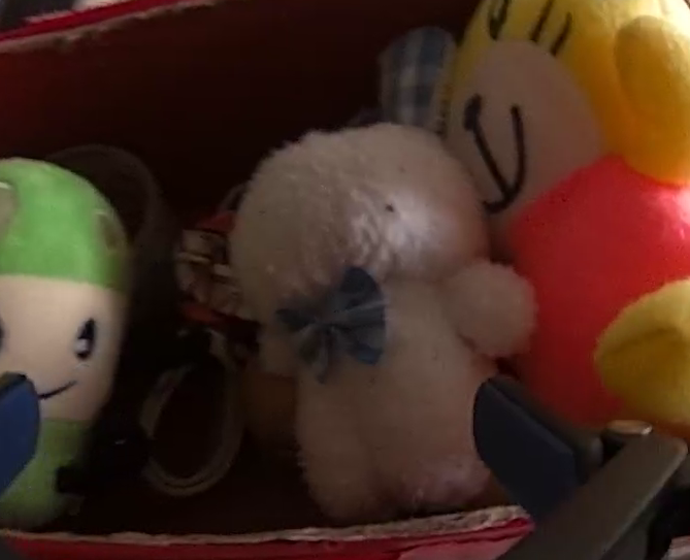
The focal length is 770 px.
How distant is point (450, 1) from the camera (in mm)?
264

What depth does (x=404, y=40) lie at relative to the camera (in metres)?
0.270

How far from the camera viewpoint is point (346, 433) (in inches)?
8.49

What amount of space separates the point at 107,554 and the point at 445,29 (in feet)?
0.679

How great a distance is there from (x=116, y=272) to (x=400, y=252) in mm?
97

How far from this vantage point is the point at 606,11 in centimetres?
19.0

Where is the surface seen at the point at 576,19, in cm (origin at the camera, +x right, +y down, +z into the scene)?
(6.4, -6.9, 19.4)

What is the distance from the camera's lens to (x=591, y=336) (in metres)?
0.187

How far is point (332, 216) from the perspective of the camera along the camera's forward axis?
20.7 centimetres

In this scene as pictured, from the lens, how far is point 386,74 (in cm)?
27.0

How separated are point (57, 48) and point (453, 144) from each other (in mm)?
153

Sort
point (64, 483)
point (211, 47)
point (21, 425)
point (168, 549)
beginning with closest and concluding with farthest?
1. point (21, 425)
2. point (168, 549)
3. point (64, 483)
4. point (211, 47)

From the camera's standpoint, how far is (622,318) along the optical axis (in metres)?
0.155

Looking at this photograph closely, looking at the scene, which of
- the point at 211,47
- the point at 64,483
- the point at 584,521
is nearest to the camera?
the point at 584,521

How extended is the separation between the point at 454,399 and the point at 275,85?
156mm

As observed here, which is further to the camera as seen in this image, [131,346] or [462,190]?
[131,346]

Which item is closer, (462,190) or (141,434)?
(462,190)

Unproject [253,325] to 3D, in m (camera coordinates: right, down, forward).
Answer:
(-0.033, 0.017, 0.282)

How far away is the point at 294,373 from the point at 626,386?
0.384ft

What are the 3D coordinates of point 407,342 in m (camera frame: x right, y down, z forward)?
(0.017, 0.017, 0.204)

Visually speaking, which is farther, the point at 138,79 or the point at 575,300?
the point at 138,79

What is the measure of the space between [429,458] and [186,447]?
11.8 centimetres

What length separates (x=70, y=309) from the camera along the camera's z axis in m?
0.225
